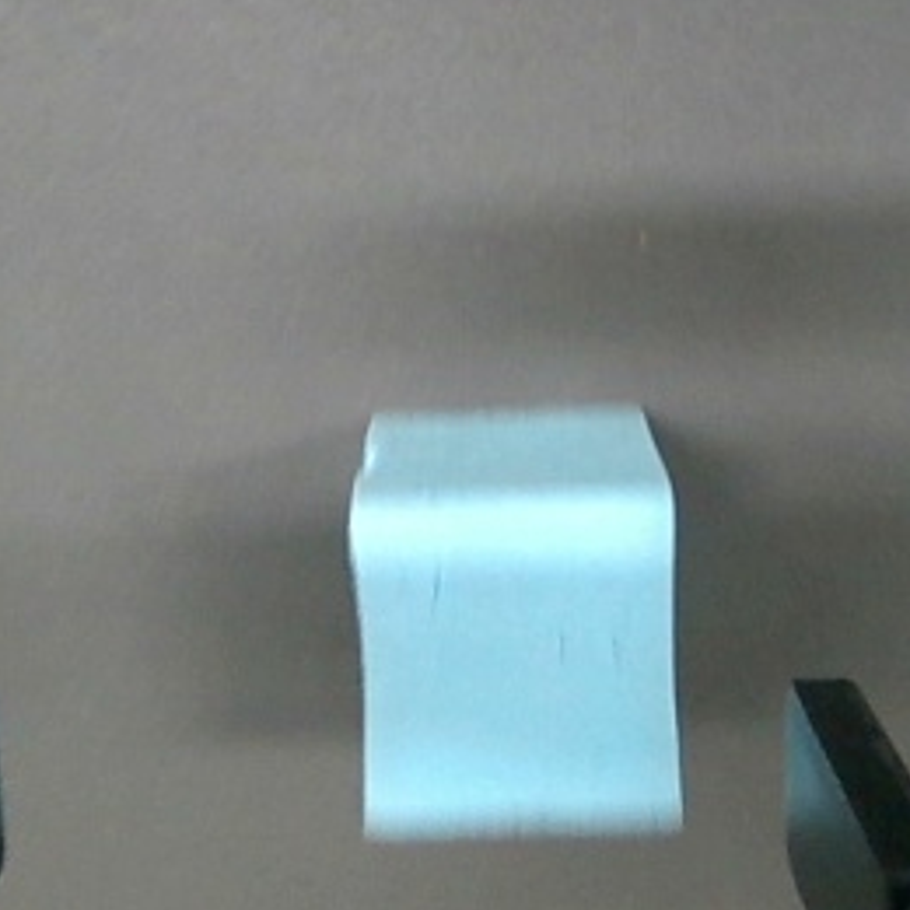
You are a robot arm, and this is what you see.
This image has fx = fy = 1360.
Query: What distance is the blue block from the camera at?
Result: Close to 22.9 cm.
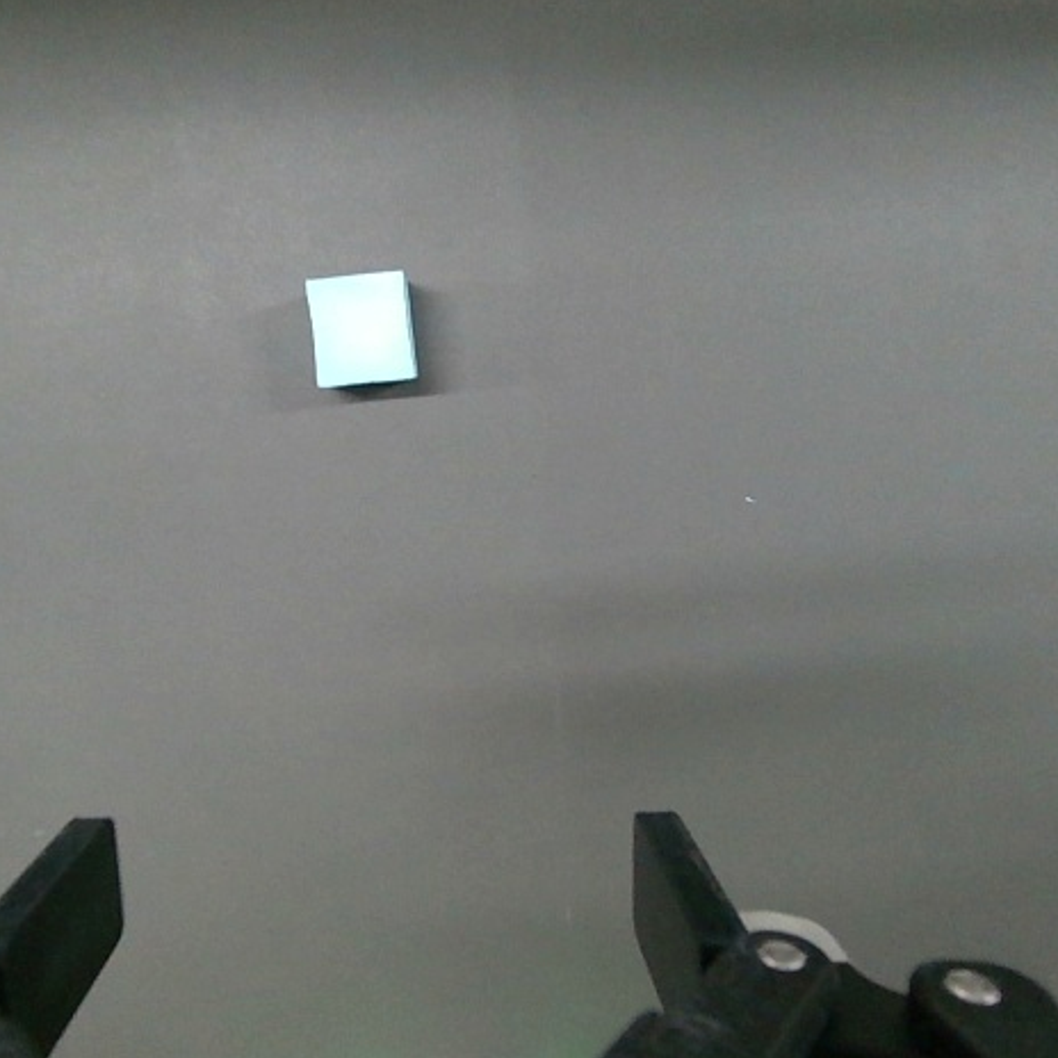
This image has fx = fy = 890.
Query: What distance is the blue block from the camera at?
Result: Close to 51.5 cm.
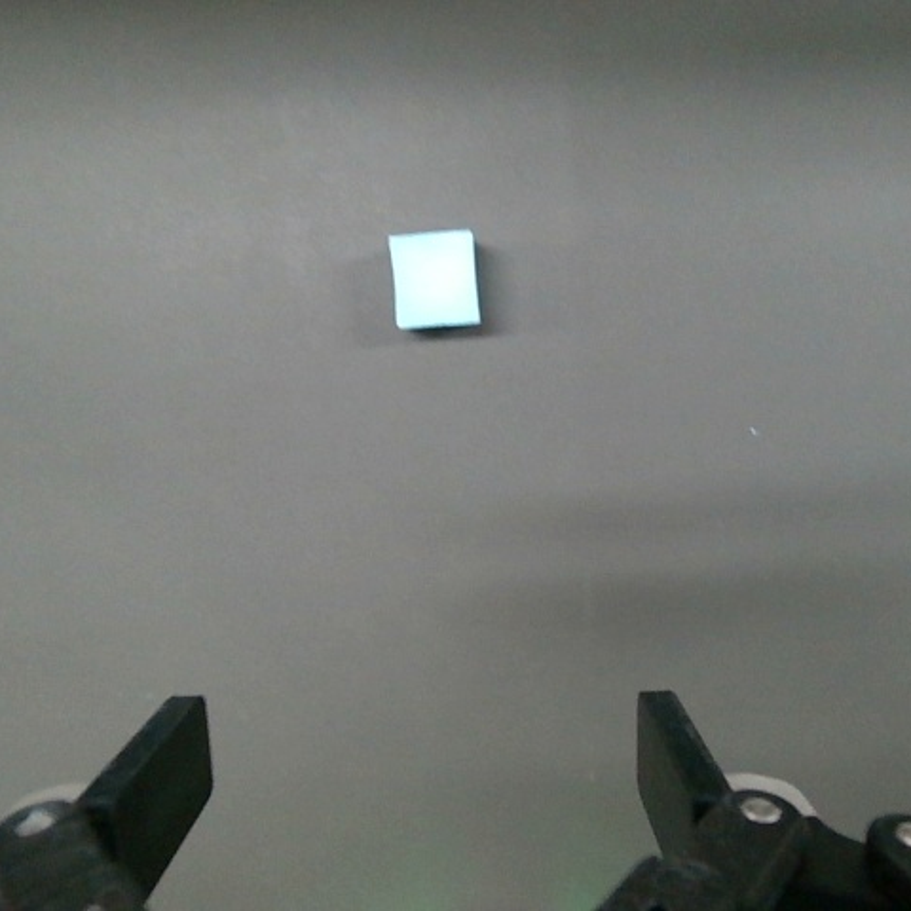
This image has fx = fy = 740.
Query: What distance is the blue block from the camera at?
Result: Close to 50.9 cm.
